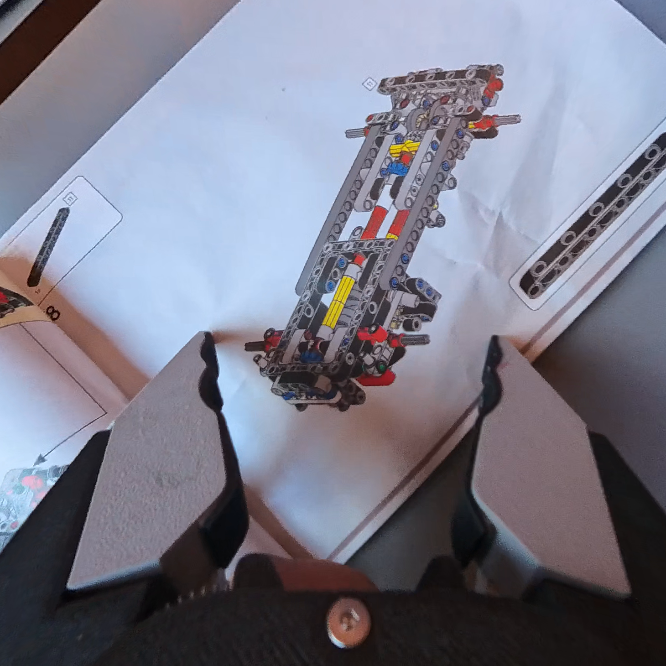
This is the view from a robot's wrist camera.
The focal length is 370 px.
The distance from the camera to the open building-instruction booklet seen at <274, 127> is 16.4 cm.
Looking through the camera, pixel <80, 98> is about 17.7 cm away.
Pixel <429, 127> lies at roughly 16.1 cm from the camera.
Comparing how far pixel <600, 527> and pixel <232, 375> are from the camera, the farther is pixel <232, 375>.
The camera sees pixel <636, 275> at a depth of 14.9 cm.
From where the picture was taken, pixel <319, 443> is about 14.2 cm away.
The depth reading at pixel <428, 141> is 16.0 cm.
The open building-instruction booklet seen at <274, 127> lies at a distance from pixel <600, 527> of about 17.4 cm.
